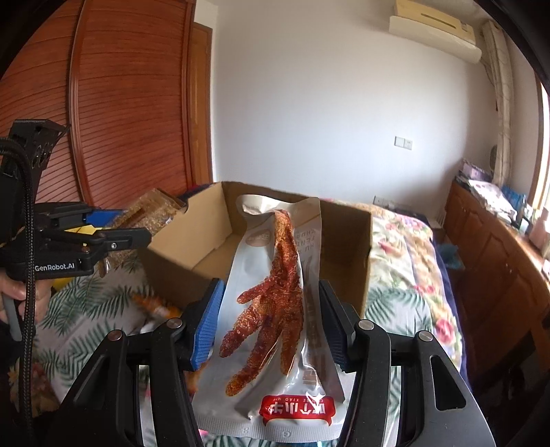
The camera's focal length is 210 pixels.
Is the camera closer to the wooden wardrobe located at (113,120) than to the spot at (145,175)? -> Yes.
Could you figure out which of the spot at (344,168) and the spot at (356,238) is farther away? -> The spot at (344,168).
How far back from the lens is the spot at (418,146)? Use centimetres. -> ~141.3 cm.
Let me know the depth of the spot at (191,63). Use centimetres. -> ~91.3 cm.
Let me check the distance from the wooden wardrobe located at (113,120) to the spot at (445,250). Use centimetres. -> ~214.8 cm.
